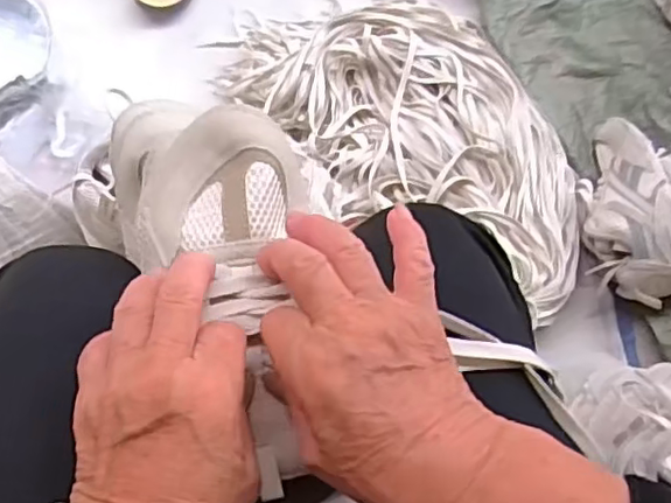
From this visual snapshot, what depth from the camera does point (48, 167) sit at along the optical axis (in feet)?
2.721

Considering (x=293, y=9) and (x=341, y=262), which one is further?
(x=293, y=9)

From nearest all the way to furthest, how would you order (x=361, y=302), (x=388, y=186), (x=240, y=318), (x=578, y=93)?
(x=361, y=302) → (x=240, y=318) → (x=388, y=186) → (x=578, y=93)

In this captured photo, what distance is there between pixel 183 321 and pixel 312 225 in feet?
0.248

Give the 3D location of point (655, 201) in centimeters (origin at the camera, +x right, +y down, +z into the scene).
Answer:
(33.4, -5.3, 79.0)

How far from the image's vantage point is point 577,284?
85.8 centimetres

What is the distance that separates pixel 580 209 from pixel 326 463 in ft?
2.123

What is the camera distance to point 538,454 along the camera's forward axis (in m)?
0.263

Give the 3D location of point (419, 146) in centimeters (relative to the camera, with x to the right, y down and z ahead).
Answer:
(9.5, -12.0, 83.5)

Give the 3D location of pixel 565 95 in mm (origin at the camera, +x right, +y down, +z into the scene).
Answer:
(286, -196, 935)

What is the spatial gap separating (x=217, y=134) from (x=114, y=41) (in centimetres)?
67.6

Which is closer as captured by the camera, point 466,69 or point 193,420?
point 193,420

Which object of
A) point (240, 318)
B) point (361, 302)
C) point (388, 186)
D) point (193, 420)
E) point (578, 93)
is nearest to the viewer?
point (193, 420)

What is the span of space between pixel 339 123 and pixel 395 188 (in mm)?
119

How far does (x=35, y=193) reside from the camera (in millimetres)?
757

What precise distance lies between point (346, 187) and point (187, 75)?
276mm

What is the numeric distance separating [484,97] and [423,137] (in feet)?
0.288

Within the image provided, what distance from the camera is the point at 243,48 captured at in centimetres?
95.2

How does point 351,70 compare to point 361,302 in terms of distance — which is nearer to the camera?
point 361,302

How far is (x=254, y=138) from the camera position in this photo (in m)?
0.357

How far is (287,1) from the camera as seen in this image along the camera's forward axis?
1.010 m

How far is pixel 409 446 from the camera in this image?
26.6 cm

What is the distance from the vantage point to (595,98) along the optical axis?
94.7 centimetres
